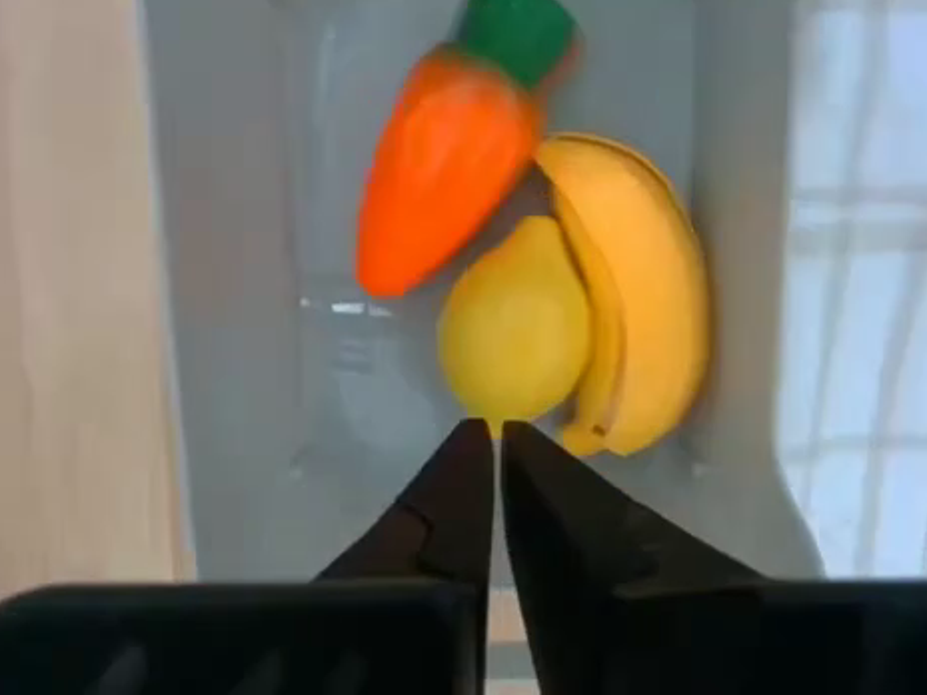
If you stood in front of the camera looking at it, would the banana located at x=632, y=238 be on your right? no
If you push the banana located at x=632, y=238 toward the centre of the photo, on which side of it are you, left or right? right
